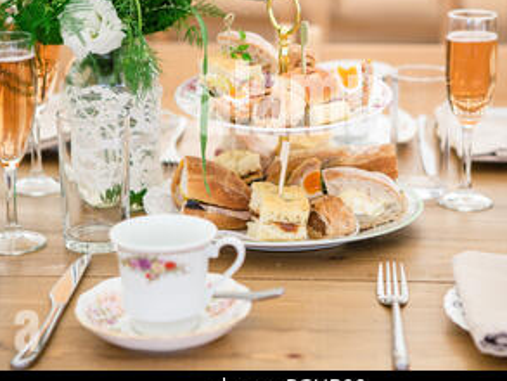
What's the minimum gripper opening that fits around the flower vase near x=104, y=115?
Answer:
0.08 m
What's the minimum gripper opening that fits around the glass tumbler near x=94, y=177?
Answer:
0.06 m
From where the camera stands, is the champagne flute near x=7, y=120 or the saucer near x=125, y=336 closer?
Answer:
The saucer
Could you tell me how long the flower vase near x=104, y=115 is in the real world?
Answer:
0.15 m
